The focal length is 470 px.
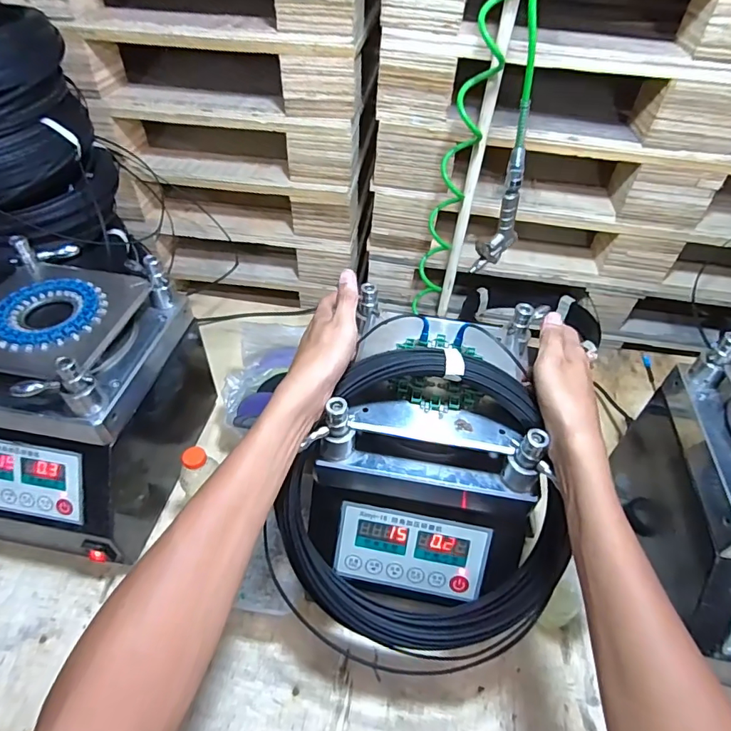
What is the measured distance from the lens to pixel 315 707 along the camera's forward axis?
513mm

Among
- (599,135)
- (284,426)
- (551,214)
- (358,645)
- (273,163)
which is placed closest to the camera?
(284,426)

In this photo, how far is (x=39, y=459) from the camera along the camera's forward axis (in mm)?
517

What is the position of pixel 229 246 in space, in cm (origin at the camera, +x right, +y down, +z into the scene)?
(-33.6, -29.5, 116.3)

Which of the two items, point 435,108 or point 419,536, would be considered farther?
point 435,108

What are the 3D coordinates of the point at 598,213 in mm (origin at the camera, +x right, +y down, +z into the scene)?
(423, -276, 852)

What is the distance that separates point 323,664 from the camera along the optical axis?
0.539 m

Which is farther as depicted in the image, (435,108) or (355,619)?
(435,108)

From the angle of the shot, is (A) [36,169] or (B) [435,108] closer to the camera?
(A) [36,169]

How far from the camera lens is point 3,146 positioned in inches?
25.94

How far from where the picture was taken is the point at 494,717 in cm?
51.2

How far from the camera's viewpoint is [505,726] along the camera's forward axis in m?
0.507

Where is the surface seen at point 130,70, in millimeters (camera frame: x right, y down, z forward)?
(-490, -615, 978)

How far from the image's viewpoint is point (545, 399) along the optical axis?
1.332 ft

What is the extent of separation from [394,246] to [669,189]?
484mm

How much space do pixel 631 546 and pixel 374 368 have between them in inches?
9.48

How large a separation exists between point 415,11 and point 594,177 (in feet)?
1.625

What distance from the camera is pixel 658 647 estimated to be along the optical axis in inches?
11.30

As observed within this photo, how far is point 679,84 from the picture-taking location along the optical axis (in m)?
0.687

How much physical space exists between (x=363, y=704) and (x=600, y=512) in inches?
14.28

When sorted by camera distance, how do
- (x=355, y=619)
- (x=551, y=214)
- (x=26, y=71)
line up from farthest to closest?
1. (x=551, y=214)
2. (x=26, y=71)
3. (x=355, y=619)

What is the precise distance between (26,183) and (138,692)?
2.350 feet

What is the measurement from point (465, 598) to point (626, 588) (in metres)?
0.207
